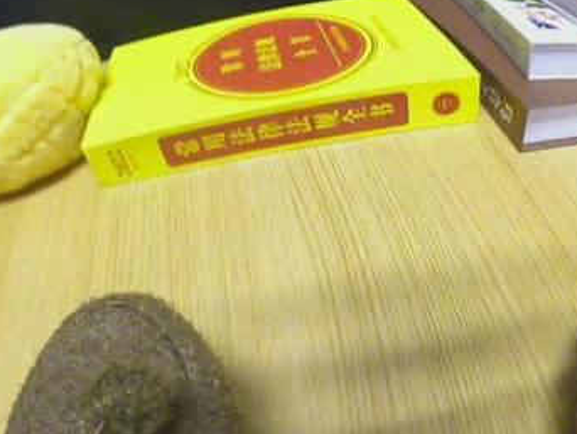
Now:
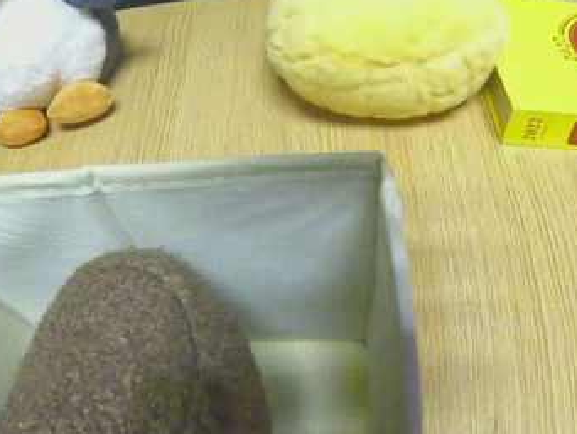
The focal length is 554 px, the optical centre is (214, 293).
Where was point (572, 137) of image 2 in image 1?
[170, 158]
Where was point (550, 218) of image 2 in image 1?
[124, 248]
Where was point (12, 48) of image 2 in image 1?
out of view
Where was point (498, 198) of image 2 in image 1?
[77, 241]
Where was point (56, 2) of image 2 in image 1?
out of view
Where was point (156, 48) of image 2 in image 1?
out of view
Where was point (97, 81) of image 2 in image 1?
out of view
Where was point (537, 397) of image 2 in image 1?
out of view
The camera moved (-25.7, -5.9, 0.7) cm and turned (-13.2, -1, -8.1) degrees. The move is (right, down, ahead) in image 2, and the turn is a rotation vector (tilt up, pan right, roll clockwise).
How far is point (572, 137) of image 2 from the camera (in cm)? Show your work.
In image 1: (170, 158)
Lens distortion: too large to triangulate
Depth ≈ 31.9 cm
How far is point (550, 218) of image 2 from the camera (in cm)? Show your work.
In image 1: (124, 248)
Lens distortion: too large to triangulate
Depth ≈ 31.1 cm
